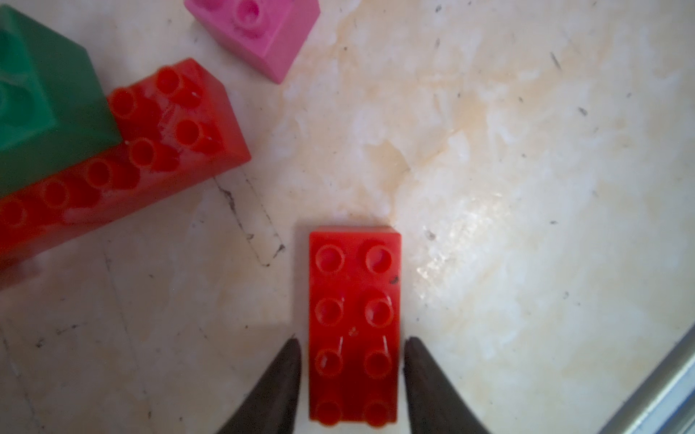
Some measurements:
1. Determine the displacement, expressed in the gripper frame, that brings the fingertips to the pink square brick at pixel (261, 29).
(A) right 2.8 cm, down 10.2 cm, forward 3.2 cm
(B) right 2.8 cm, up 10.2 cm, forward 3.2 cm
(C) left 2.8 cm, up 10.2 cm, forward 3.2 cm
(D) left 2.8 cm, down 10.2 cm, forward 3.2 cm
C
